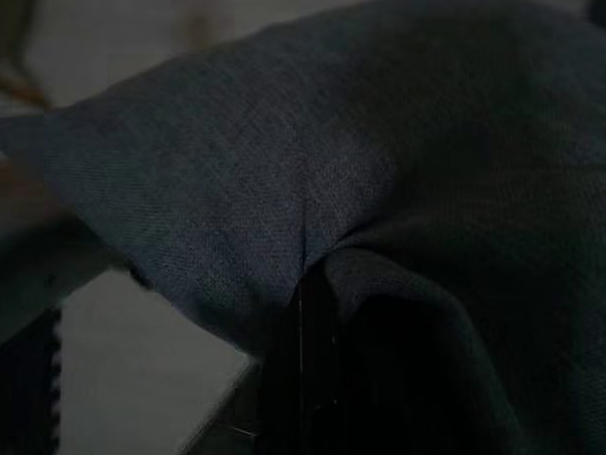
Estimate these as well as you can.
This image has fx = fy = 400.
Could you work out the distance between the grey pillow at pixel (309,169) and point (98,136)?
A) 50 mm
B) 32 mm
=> A)
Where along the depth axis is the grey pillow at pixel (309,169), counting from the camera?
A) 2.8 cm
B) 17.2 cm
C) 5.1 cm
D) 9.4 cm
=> D)
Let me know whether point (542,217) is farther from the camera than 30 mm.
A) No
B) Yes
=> B)
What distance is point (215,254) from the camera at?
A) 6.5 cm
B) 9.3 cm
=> B)
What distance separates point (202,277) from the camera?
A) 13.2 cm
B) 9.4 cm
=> B)
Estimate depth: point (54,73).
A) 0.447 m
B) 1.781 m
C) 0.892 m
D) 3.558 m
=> C)
